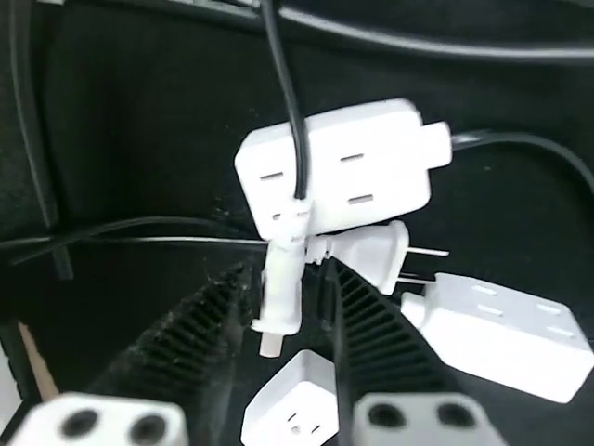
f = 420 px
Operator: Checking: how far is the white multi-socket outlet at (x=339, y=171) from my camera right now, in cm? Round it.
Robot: 11 cm
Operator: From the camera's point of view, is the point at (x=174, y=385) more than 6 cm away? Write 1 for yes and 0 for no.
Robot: 1
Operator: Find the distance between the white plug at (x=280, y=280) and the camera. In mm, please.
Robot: 122 mm
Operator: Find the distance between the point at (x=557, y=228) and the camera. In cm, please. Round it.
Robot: 14 cm
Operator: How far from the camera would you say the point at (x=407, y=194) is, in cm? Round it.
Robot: 11 cm
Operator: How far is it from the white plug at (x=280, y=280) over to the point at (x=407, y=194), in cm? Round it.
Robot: 4 cm
